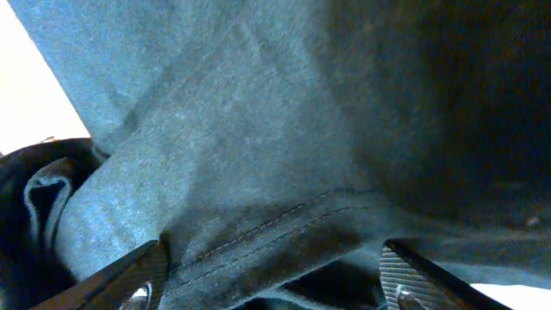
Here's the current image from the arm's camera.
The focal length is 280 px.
<question>Where along the depth axis is pixel 475,203, counting from the camera? [millimeters] A rough figure will do. Format: JSON</question>
<answer>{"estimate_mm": 80}</answer>
<question>Measure pixel 451,232 to pixel 189,282, straight line. [millimeters] A rough figure will do. Format: JSON</question>
<answer>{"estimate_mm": 85}</answer>
<question>Between pixel 21,115 and pixel 81,61, how far is it? [millimeters] A rough figure will do. Format: JSON</question>
<answer>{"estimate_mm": 234}</answer>
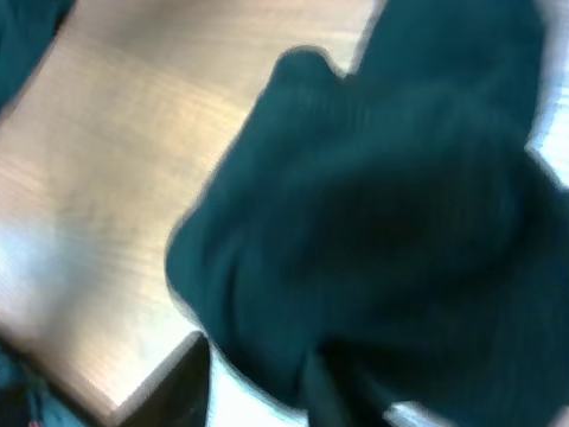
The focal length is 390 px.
<question>Where along the depth axis is pixel 46,166, counting from the camera? [millimeters] A rough figure will do. Format: JSON</question>
<answer>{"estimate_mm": 439}</answer>
<question>Measure pixel 140,18 to pixel 96,378, straight line. [millimeters] A rough figure will do. Format: JSON</question>
<answer>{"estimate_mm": 396}</answer>
<question>Between pixel 68,262 and pixel 46,166, how far is it? [millimeters] A rough figure will do. Format: JSON</question>
<answer>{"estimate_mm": 119}</answer>
